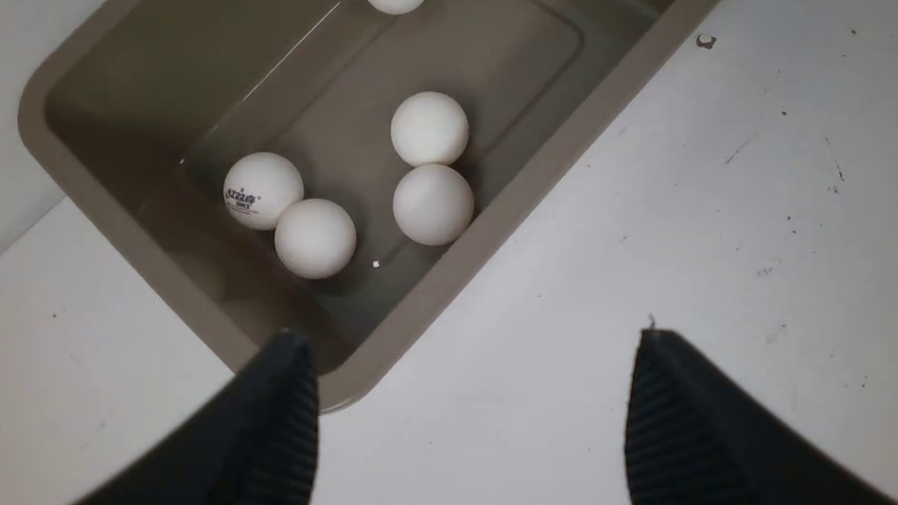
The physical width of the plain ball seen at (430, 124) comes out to 1.5 inches.
